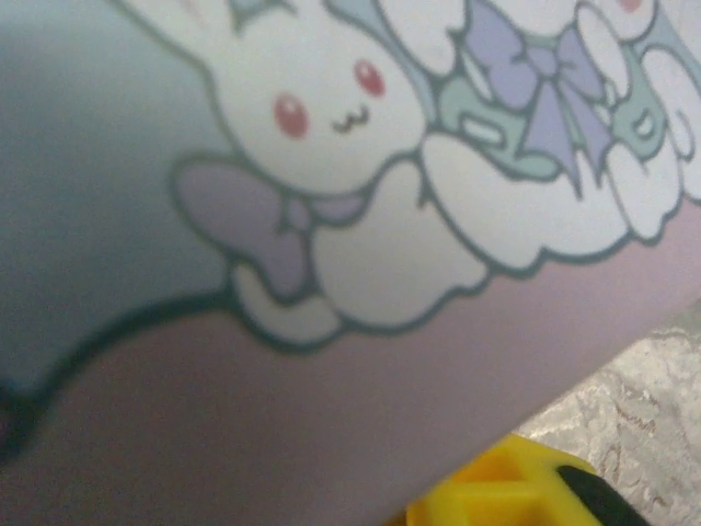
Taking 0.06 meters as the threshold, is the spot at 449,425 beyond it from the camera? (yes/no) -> No
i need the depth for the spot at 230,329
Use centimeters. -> 1.9 centimeters
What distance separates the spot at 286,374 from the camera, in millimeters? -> 20 millimeters
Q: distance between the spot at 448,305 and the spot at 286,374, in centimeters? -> 1.1 centimeters
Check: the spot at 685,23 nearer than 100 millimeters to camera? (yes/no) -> Yes
